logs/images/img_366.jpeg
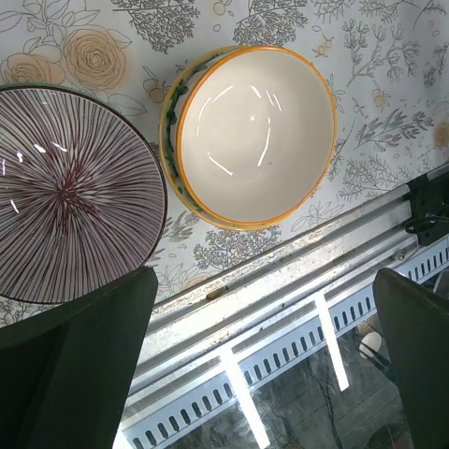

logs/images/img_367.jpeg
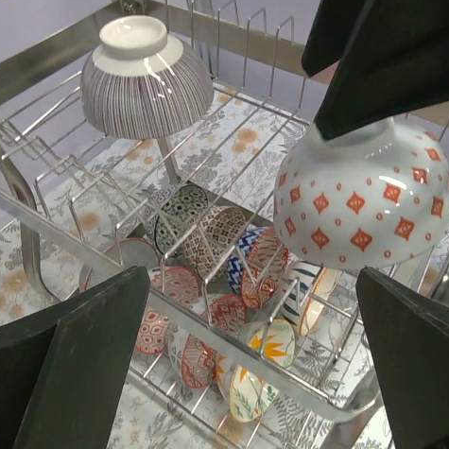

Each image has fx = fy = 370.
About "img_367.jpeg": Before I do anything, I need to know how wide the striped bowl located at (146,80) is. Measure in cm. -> 10.1 cm.
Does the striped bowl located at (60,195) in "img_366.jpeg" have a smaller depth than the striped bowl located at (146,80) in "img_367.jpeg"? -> Yes.
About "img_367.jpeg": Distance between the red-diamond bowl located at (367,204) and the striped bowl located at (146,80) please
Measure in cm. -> 19.1 cm.
